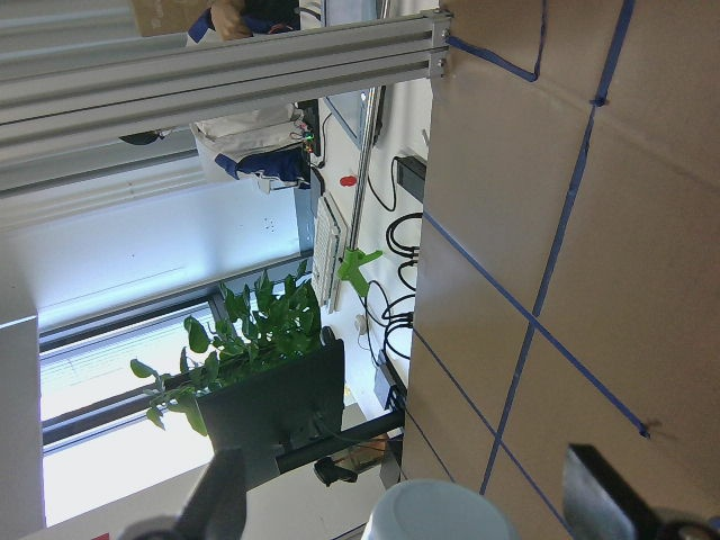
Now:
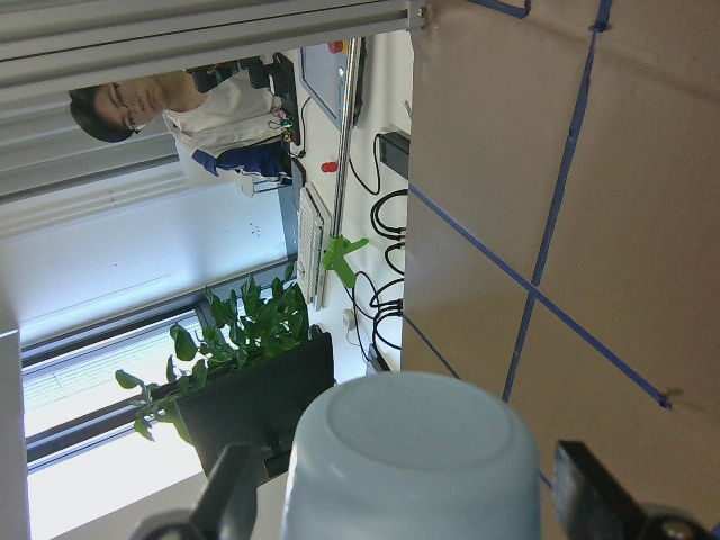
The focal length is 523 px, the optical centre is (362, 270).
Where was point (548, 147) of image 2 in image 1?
[551, 197]
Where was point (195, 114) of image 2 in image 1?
[219, 120]
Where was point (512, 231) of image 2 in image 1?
[516, 265]
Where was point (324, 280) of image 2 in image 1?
[338, 286]
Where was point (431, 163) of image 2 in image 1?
[445, 195]
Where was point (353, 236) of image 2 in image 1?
[368, 249]
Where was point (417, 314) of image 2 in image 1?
[427, 330]
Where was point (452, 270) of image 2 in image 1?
[461, 294]
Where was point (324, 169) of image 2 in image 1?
[343, 182]
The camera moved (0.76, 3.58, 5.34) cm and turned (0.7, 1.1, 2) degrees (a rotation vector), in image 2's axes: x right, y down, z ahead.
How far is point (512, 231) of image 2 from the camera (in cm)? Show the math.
Same point in image 1: (516, 265)
Lens distortion: small
Without the rotation = (516, 265) rotated by (-0.7, -1.1, -2) degrees = (505, 266)
Disparity in y = 266 - 231 = 35 px
Pixels from centre = 266 - 270 = -4 px
Depth = (focal length * move down - pixels from centre * move ahead) / disparity = (523 * 3.58 - (-4) * 5.34) / 35 = (1872.34 - (-21.36)) / 35 = 1893.7 / 35 = 54.1 cm
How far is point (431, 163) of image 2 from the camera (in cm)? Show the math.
Same point in image 1: (445, 195)
Lens distortion: small
Without the rotation = (445, 195) rotated by (-0.7, -1.1, -2) degrees = (432, 199)
Disparity in y = 199 - 163 = 36 px
Pixels from centre = 199 - 270 = -71 px
Depth = (focal length * move down - pixels from centre * move ahead) / disparity = (523 * 3.58 - (-71) * 5.34) / 36 = (1872.34 - (-379.14)) / 36 = 2251.48 / 36 = 62.5 cm
